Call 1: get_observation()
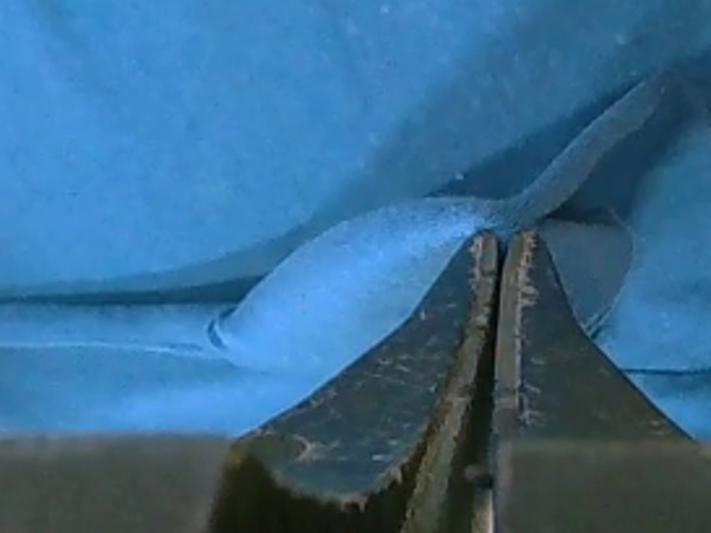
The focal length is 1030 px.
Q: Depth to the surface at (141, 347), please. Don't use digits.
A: forty-three centimetres
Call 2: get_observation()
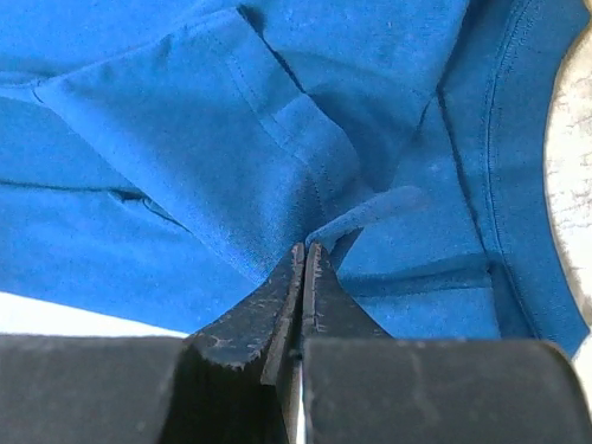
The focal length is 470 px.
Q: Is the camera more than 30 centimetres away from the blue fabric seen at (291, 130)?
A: no
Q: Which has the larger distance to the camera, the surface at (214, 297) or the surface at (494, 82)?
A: the surface at (214, 297)
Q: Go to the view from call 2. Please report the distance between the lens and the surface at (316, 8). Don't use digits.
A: twenty centimetres
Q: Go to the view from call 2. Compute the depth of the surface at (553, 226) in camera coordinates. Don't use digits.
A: twenty centimetres
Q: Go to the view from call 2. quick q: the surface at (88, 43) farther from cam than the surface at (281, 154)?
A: yes
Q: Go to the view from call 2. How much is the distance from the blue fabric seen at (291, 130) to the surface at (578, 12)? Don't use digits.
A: thirteen centimetres
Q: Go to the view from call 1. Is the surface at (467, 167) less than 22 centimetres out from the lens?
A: no
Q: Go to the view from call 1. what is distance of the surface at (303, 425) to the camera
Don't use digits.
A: eight centimetres
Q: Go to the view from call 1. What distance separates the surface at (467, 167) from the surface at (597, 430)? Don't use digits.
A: twenty-one centimetres
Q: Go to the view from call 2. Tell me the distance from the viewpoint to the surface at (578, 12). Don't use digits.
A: seventeen centimetres
